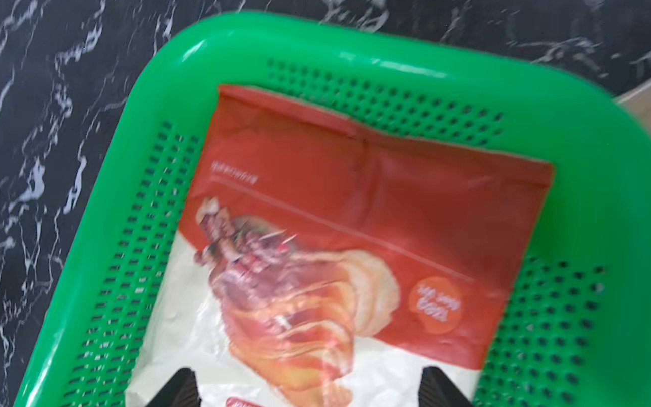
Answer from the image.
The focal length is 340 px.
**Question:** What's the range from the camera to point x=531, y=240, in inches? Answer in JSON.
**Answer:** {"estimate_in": 7.2}

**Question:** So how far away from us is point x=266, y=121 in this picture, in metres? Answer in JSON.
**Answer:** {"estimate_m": 0.206}

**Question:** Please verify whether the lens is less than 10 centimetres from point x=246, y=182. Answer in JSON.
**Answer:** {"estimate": false}

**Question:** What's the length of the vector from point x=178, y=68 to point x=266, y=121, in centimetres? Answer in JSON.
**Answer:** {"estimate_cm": 6.0}

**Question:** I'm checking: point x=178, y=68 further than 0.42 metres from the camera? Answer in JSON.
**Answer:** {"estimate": false}

